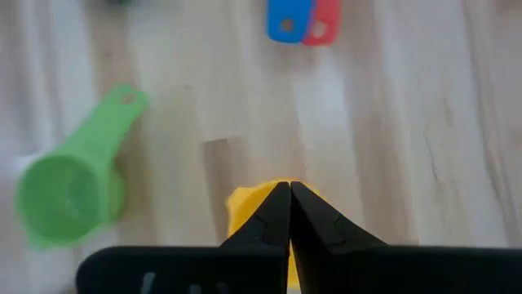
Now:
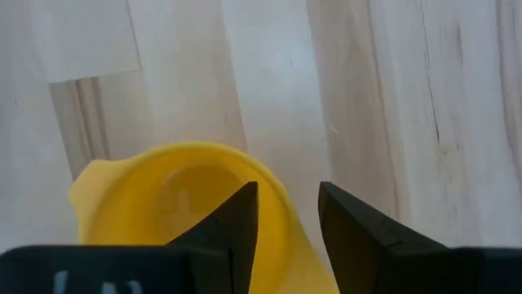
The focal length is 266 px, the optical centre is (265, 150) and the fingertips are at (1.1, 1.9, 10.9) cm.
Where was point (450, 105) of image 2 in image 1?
[445, 159]
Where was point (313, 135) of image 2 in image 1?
[349, 176]
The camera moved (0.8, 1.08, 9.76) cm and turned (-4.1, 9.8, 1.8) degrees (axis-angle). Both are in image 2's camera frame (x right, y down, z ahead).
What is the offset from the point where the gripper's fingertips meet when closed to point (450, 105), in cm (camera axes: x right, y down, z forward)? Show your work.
Match in image 1: (445, 159)
Lens distortion: small
Without the rotation = (445, 159) rotated by (4.1, -9.8, -1.8) degrees = (385, 135)
Disparity in x = 385 - 450 = -65 px
Pixels from centre = 385 - 265 = 120 px
Depth = (focal length · move right - pixels from centre · move ahead) / disparity = (266 · 0.8 - 120 · 9.76) / (-65) = (212.8 - 1171.2) / (-65) = -958.4 / (-65) = 14.7 cm
Right of the camera ≈ 10.4 cm
Down from the camera ≈ -2.5 cm
Offset = (right, down, depth) - fingertips = (10.4, -2.5, 14.7) - (1.1, 1.9, 10.9) = (9.3, -4.4, 3.8) cm
Between the fingers? no
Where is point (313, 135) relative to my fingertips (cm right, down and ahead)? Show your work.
Match in image 1: (349, 176)
Lens distortion: small
Without the rotation = (349, 176) rotated by (4.1, -9.8, -1.8) degrees = (301, 154)
Disparity in y = 154 - 135 = 19 px
Pixels from centre = 154 - 150 = 4 px
Depth = (focal length · move down - pixels from centre · move ahead) / disparity = (266 · 1.08 - 4 · 9.76) / 19 = (287.28 - 39.04) / 19 = 248.24 / 19 = 13.1 cm
Right of the camera = (x - centre x) · depth / focal length = (313 - 265) · 13.1 / 266 = 2.4 cm
Down from the camera = (y - centre y) · depth / focal length = (135 - 150) · 13.1 / 266 = -0.7 cm
Offset = (right, down, depth) - fingertips = (2.4, -0.7, 13.1) - (1.1, 1.9, 10.9) = (1.3, -2.6, 2.2) cm
Between the fingers? no
